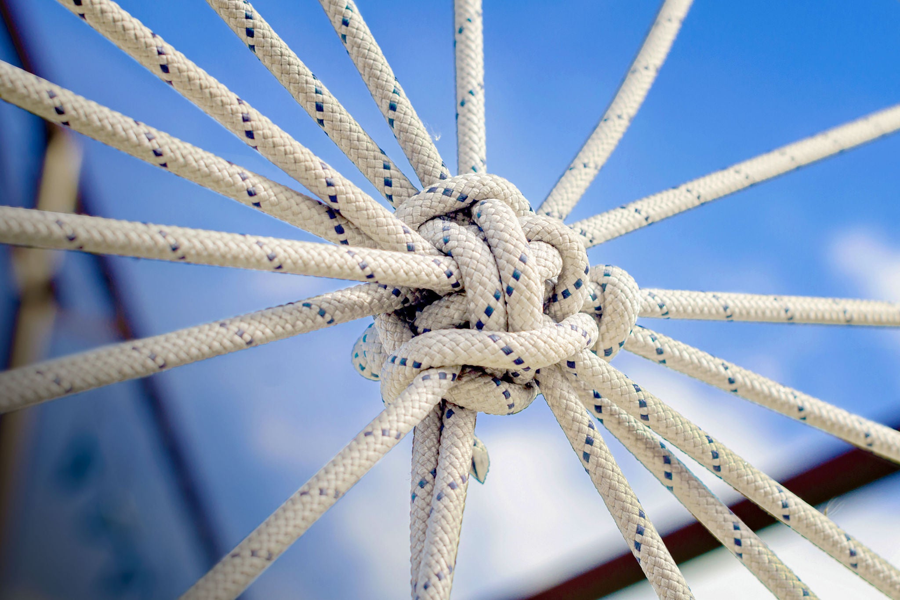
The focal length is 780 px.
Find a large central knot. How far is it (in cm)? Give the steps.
Position in the image: (489, 300)
Opposite edges: (447, 398), (530, 208)
Apparent size = √((530 − 447)² + (398 − 208)²) = 207 px
Real size ≈ 7.0 cm
Depth = focal length × real size / apparent size = 780 × 7.0 / 207 = 26.4 cm
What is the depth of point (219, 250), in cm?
22.4
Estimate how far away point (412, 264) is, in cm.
25.0
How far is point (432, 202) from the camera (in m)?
0.273
